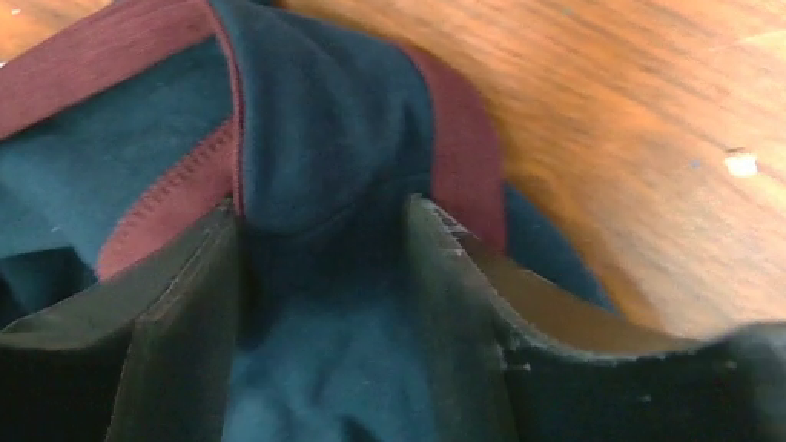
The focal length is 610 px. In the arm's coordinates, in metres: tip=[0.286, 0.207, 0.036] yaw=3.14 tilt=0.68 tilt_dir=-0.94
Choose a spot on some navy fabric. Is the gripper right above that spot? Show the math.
Navy fabric: pixel (3, 237)
Where the gripper would land: (325, 210)
Gap right in the picture ≈ -0.074 m
Gap up in the picture ≈ -0.007 m
Picture right, in the arm's axes = (cos(yaw), sin(yaw)) = (cos(3.14), sin(3.14)) = (-1.000, 0.002)
Picture up, in the arm's axes = (-sin(yaw), cos(yaw)) = (-0.002, -1.000)
Move = gap right × picture right + gap up × picture up = -0.074 × (-1.000, 0.002) + (-0.007) × (-0.002, -1.000) = (0.074, 0.007) m
Target = tip + move = (0.286, 0.207) + (0.074, 0.007) = (0.360, 0.214) m
Length of the move = √(0.074² + 0.007²) = 0.074 m
Lined up (within 0.02 m)? 0.074 ≥ 0.02, so no
